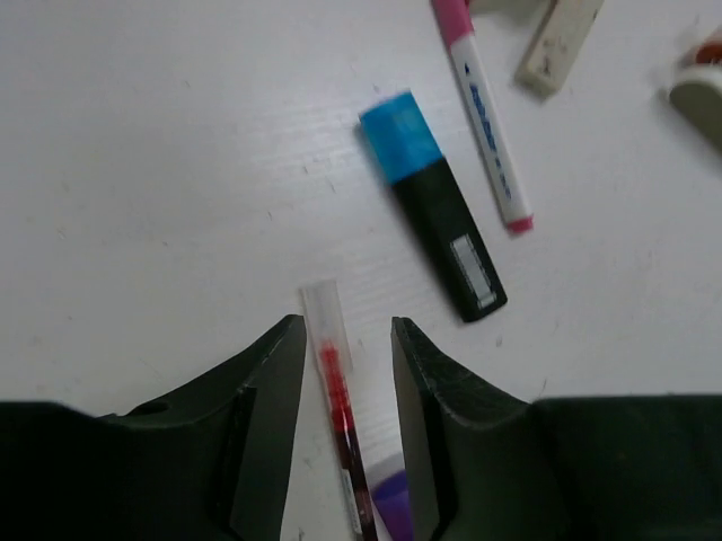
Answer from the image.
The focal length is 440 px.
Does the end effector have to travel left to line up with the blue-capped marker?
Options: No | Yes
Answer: No
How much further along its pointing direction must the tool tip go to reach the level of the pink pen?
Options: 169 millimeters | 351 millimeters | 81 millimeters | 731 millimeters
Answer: 81 millimeters
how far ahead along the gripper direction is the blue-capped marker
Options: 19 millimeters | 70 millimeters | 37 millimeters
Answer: 70 millimeters
